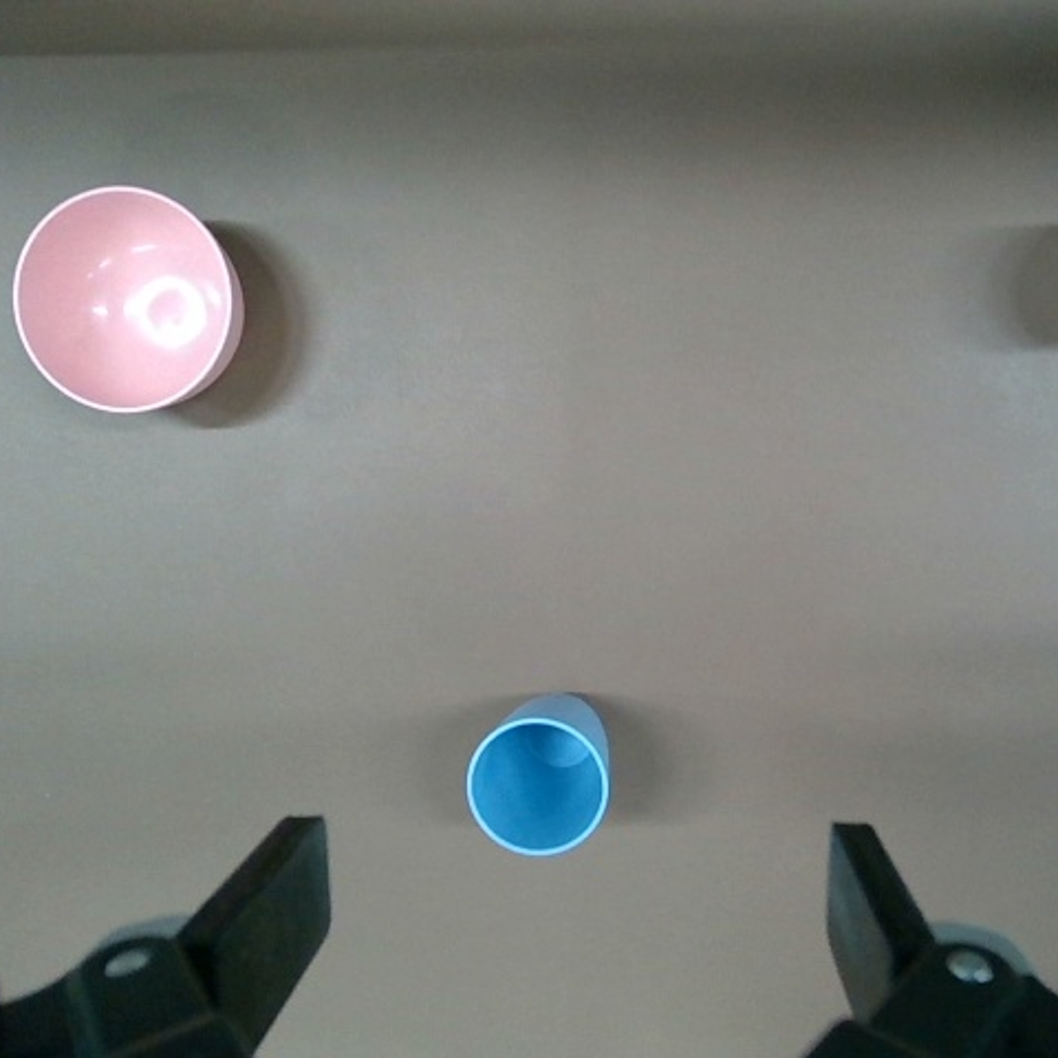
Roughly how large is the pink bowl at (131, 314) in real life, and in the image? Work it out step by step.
True span ≈ 14.0 cm
Edge pixels: (14, 299), (241, 299)
Span in pixels = 241 - 14 = 227 px
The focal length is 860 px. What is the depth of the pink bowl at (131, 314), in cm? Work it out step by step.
Depth = focal length · true span / span in pixels = 860 · 14.0 / 227 = 53.0 cm
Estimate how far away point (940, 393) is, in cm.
55.1
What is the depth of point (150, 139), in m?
0.556
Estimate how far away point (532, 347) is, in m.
0.558
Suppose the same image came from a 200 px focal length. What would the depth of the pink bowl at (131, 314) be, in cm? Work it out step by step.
Depth = focal length · true span / span in pixels = 200 · 14.0 / 227 = 12.3 cm
